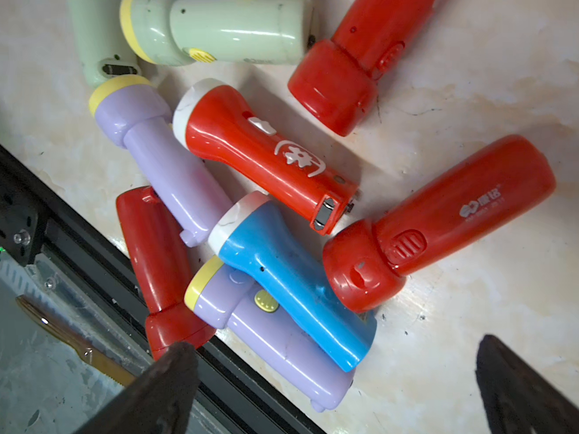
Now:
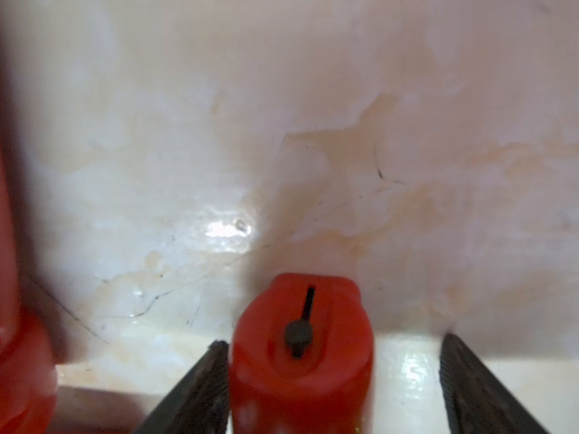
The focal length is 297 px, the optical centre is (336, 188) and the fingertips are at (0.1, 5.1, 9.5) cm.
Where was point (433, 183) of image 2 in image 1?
out of view
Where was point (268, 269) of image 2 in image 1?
[506, 122]
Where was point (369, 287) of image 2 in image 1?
[554, 160]
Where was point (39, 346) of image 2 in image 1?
[358, 107]
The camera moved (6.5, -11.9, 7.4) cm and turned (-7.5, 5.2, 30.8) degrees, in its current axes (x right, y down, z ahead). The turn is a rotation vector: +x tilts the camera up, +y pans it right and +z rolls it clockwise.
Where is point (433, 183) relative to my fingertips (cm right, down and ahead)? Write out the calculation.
Same point in image 1: out of view, so can't triangulate
Depth: about 7.8 cm
Right of the camera = (x - centre x) * depth / focal length = (433 - 336) * 7.8 / 297 = 2.5 cm
Down from the camera = (y - centre y) * depth / focal length = (183 - 188) * 7.8 / 297 = -0.1 cm
Offset = (right, down, depth) - fingertips = (2.5, -0.1, 7.8) - (0.1, 5.1, 9.5) = (2.4, -5.2, -1.7) cm
Between the fingers? no
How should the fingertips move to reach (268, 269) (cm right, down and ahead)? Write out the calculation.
Same point in image 1: (506, 122)
Lens distortion: small
With the camera's turn undone = (506, 122) rotated by (7.5, -5.2, -30.8) degrees = (414, 12)
Shift in y = 12 - 269 = -257 px
Pixels from centre = 12 - 188 = -176 px
Depth = (focal length * move down - pixels from centre * move ahead) / shift = (297 * (-11.9) - (-176) * 7.4) / (-257) = (-3534.3 - (-1302.4)) / (-257) = -2231.9 / (-257) = 8.7 cm
Right of the camera: about -2.0 cm
Down from the camera: about 2.2 cm
Offset = (right, down, depth) - fingertips = (-2.0, 2.2, 8.7) - (0.1, 5.1, 9.5) = (-2.1, -2.9, -0.8) cm
Between the fingers? no
